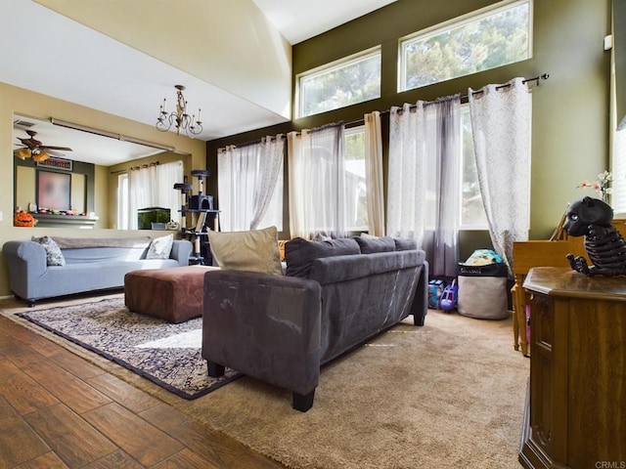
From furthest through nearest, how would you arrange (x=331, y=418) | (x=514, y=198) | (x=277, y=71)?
(x=277, y=71) → (x=514, y=198) → (x=331, y=418)

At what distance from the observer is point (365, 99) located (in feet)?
15.4

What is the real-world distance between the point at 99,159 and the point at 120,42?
400 cm

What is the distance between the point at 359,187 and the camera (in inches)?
183

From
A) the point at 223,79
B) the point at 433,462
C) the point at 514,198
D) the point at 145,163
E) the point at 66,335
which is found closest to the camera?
the point at 433,462

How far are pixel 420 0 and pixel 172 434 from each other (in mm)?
5274

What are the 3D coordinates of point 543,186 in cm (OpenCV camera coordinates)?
(245, -51, 339)

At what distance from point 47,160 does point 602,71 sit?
818cm

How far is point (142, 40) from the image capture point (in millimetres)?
3326

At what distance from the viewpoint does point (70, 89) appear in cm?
414

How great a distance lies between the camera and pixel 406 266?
8.62 ft

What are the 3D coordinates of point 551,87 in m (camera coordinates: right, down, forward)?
(2.50, -1.54, 3.35)

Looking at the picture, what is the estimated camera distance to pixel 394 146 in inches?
165

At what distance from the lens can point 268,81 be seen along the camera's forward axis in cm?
494

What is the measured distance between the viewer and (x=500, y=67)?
363 centimetres

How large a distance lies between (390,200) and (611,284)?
10.8ft

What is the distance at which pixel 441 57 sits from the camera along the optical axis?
13.4 feet

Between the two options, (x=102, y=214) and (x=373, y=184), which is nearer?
(x=373, y=184)

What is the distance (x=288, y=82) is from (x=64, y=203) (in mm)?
4863

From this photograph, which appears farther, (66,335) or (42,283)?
(42,283)

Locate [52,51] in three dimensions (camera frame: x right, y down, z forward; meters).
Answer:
(-2.70, -1.90, 3.30)

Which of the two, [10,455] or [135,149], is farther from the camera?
[135,149]

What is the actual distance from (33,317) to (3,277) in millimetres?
1447
